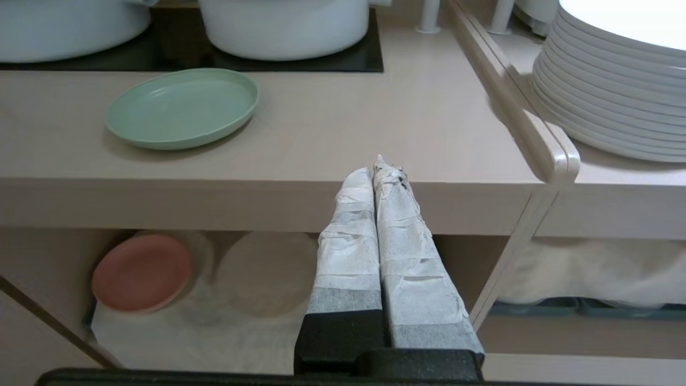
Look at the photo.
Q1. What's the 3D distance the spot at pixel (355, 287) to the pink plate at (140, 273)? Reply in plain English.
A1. 83.8 cm

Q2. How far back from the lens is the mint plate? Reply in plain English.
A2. Looks like 47.3 cm.

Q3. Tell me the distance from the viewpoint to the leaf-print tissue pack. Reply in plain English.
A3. I don't see the leaf-print tissue pack anywhere in the frame.

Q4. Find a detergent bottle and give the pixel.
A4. I don't see a detergent bottle.

